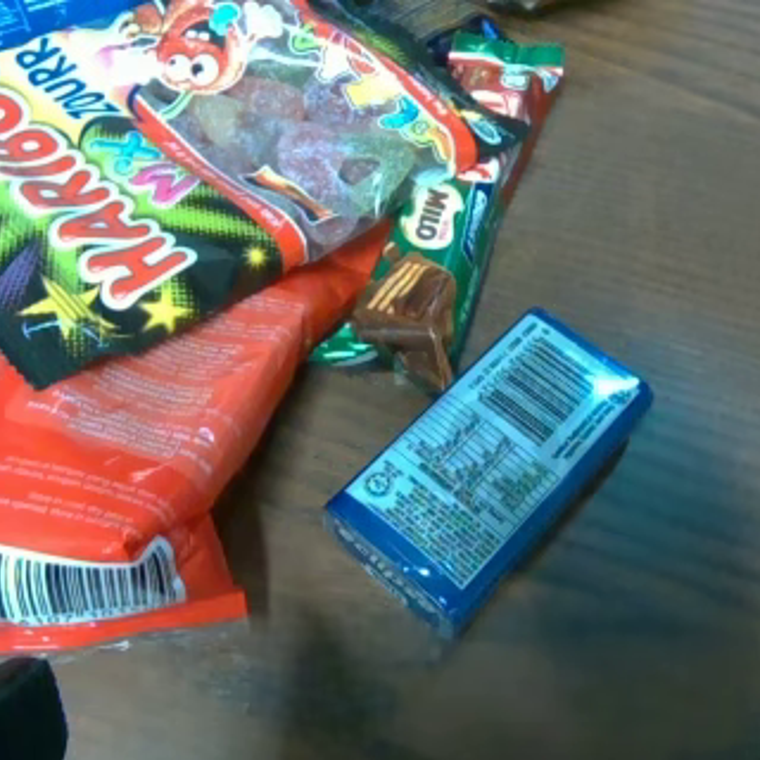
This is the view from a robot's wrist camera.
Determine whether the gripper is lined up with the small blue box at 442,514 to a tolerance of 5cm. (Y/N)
Y

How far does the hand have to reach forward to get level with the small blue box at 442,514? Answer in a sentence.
Along the gripper's pointing direction, the small blue box at 442,514 lies ahead of the fingertips by 7.3cm.

